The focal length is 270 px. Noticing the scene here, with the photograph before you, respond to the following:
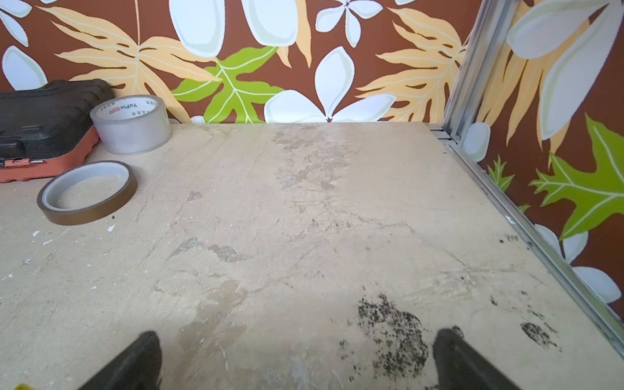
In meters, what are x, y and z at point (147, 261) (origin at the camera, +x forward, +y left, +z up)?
(0.241, 0.149, -0.056)

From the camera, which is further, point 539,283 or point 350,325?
point 539,283

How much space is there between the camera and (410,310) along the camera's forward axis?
22.2cm

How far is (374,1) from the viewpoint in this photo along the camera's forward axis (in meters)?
0.399

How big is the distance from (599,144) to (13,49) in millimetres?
772

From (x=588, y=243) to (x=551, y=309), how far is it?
131 millimetres

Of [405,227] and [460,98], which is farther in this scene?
[460,98]

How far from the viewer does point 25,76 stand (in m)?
0.415

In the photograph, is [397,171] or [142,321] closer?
[142,321]

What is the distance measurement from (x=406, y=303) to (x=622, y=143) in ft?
0.835

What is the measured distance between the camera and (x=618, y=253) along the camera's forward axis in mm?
280

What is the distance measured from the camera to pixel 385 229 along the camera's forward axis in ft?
0.937

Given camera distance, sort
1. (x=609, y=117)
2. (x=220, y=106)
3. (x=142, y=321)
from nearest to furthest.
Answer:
(x=142, y=321)
(x=609, y=117)
(x=220, y=106)

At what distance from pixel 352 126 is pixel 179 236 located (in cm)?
30.8

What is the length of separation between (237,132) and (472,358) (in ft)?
1.336

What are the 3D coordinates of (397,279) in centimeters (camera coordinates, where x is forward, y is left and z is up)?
(24.2, -7.3, -6.7)

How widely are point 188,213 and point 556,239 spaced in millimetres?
423

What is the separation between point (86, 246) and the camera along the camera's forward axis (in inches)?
9.76

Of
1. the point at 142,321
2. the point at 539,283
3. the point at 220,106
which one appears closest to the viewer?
the point at 142,321

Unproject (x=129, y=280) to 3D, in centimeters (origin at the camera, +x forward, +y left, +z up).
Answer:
(22.5, 15.5, -6.8)

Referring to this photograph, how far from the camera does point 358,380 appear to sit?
18.3 cm

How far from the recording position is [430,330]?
0.211 metres

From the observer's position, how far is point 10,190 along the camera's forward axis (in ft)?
0.982
